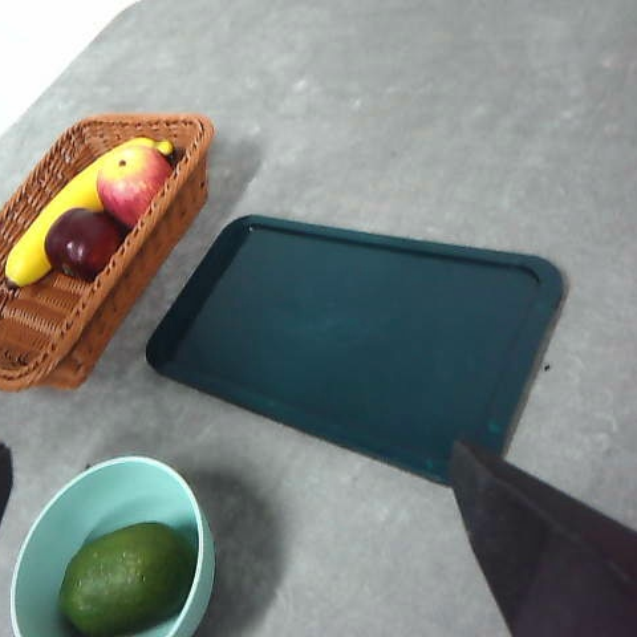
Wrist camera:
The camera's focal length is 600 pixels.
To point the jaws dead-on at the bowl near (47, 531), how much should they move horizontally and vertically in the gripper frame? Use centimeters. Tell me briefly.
Move the gripper 11.2 centimeters left and 18.2 centimeters down.

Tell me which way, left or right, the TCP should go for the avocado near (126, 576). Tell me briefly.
Measured against the claw, the avocado near (126, 576) lies left.

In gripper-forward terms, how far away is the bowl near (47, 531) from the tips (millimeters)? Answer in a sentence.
Only counting the approach direction, the bowl near (47, 531) is forward of the fingertip plane by 189 millimeters.

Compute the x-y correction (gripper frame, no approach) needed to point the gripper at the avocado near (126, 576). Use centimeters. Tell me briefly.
Go 5.7 centimeters left and 17.7 centimeters down.

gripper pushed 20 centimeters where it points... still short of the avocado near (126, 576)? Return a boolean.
false

